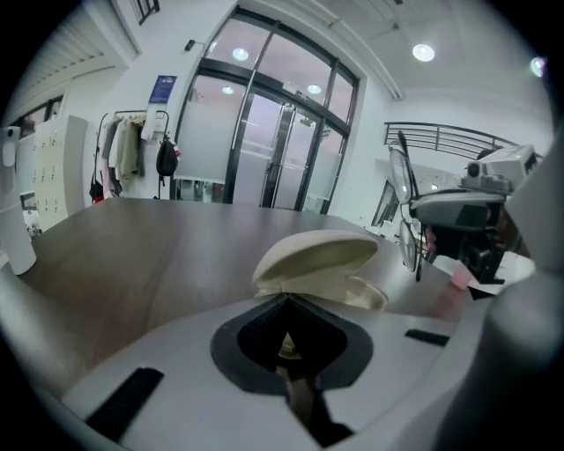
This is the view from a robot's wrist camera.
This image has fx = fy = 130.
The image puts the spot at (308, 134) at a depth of 7.6 feet.
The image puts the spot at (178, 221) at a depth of 0.9 feet.
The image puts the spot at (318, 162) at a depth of 8.7 feet.
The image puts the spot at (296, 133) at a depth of 7.2 feet.
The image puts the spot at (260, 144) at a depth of 6.7 feet.
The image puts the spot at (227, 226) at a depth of 1.0 feet.
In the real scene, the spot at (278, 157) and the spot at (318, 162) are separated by 3.1 feet, point to point.
